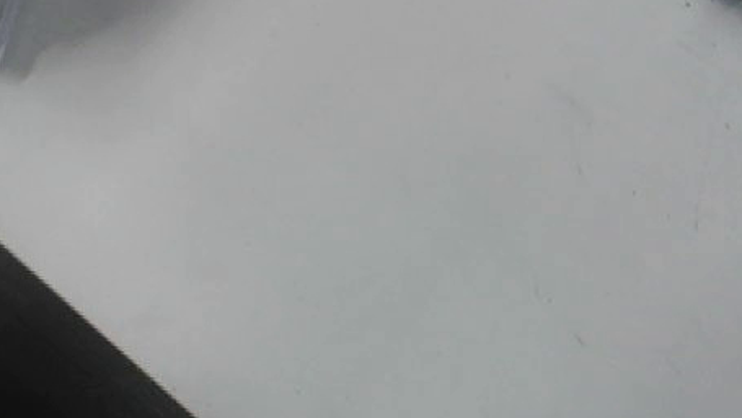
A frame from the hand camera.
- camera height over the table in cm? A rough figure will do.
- 36 centimetres
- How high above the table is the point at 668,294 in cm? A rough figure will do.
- 0 centimetres
